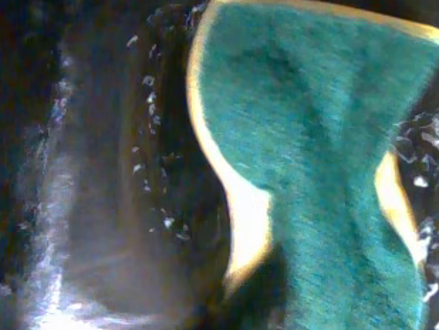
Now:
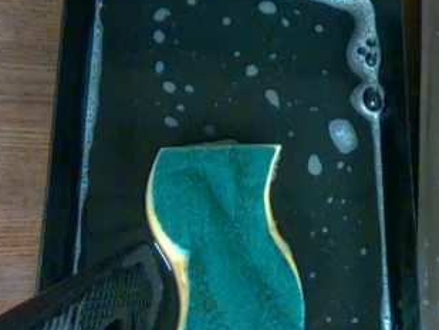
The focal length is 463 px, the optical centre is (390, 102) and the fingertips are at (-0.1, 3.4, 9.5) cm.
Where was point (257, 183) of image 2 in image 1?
[386, 107]
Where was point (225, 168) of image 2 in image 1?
[338, 64]
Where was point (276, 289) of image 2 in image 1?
[381, 269]
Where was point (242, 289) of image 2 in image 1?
[336, 271]
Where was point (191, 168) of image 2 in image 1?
[274, 47]
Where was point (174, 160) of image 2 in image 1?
[242, 28]
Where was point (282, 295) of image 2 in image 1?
[389, 280]
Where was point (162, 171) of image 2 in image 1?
[219, 50]
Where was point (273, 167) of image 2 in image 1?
[421, 83]
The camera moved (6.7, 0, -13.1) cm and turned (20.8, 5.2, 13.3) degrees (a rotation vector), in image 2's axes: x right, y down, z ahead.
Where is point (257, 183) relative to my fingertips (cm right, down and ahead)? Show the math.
Same point in image 1: (386, 107)
Lens distortion: small
Without the rotation = (386, 107) rotated by (-20.8, -5.2, -13.3) degrees = (364, 289)
Parallax in x = 364 - 257 = 107 px
Pixels from centre = 364 - 390 = -26 px
Depth = (focal length * move right - pixels from centre * move ahead) / parallax = (463 * 6.7 - (-26) * (-13.1)) / 107 = (3102.1 - 340.6) / 107 = 2761.5 / 107 = 25.8 cm
Right of the camera = (x - centre x) * depth / focal length = (257 - 390) * 25.8 / 463 = -7.4 cm
Down from the camera = (y - centre y) * depth / focal length = (183 - 102) * 25.8 / 463 = 4.5 cm
Offset = (right, down, depth) - fingertips = (-7.4, 4.5, 25.8) - (-0.1, 3.4, 9.5) = (-7.3, 1.1, 16.3) cm
Between the fingers? no
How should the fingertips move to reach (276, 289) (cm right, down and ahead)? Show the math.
Same point in image 1: (381, 269)
Lens distortion: small
Without the rotation = (381, 269) rotated by (-20.8, -5.2, -13.3) degrees = (402, 501)
Parallax in y = 501 - 289 = 212 px
Pixels from centre = 501 - 102 = 399 px
Depth = (focal length * move down - pixels from centre * move ahead) / parallax = (463 * 0 - 399 * (-13.1)) / 212 = (0 - (-5226.9)) / 212 = 5226.9 / 212 = 24.7 cm
Right of the camera = (x - centre x) * depth / focal length = (276 - 390) * 24.7 / 463 = -6.1 cm
Down from the camera = (y - centre y) * depth / focal length = (289 - 102) * 24.7 / 463 = 10.0 cm
Offset = (right, down, depth) - fingertips = (-6.1, 10.0, 24.7) - (-0.1, 3.4, 9.5) = (-6.0, 6.6, 15.2) cm
Between the fingers? no
